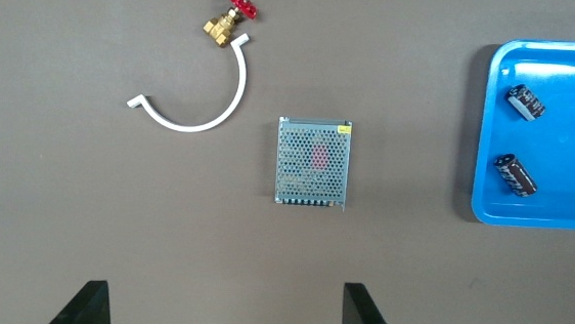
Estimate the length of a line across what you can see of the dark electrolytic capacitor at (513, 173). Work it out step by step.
Real size ≈ 6.7 cm
Endpoints: (501, 156), (529, 194)
Size in pixels = √((529 − 501)² + (194 − 156)²) = 47 px
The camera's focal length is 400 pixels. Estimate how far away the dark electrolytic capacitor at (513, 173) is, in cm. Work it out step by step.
Distance = focal length × real size / size in pixels = 400 × 6.7 / 47 = 57.0 cm
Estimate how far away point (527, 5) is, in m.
0.557
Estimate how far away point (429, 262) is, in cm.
62.0
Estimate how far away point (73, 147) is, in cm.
60.7
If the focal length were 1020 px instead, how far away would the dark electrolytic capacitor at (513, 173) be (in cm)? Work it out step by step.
Distance = focal length × real size / size in pixels = 1020 × 6.7 / 47 = 145.4 cm
